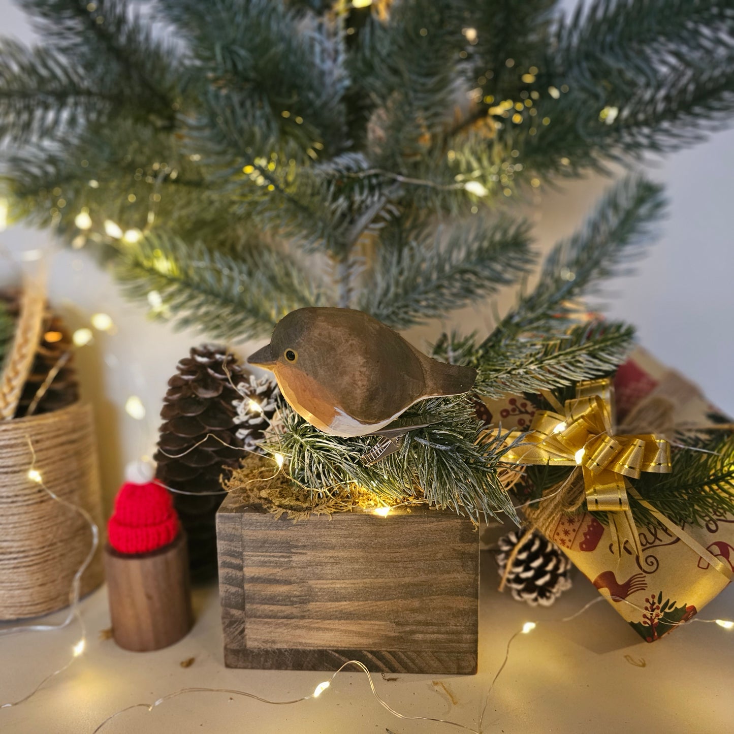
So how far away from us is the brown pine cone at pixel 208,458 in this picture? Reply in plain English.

Looks like 19.0 inches.

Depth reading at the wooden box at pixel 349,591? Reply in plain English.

The wooden box at pixel 349,591 sits about 16.4 inches away.

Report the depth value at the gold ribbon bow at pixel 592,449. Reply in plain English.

Its depth is about 16.7 inches.

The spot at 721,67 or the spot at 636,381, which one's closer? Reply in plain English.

The spot at 721,67 sits closer.

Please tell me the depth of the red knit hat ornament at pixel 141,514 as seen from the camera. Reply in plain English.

That's 17.6 inches.

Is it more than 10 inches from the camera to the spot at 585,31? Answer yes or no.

yes

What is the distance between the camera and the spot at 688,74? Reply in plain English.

Roughly 20.0 inches from the viewpoint.

